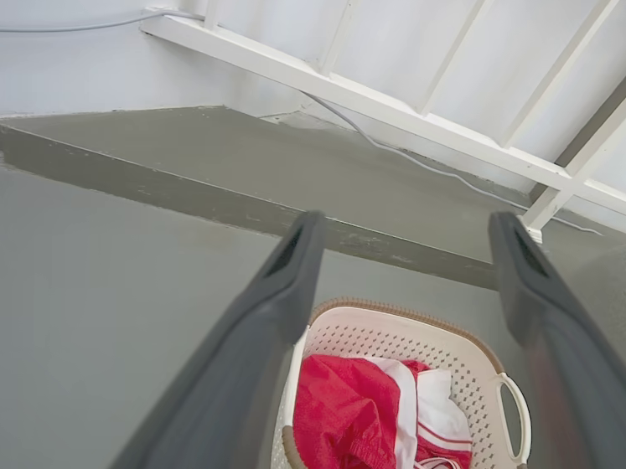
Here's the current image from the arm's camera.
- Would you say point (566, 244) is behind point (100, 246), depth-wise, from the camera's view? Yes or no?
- Yes
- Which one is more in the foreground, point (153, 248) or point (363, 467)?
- Point (363, 467)
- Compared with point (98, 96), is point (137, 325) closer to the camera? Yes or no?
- Yes
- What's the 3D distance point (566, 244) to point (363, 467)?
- 31.4 inches
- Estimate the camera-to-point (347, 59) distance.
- 35.9 inches
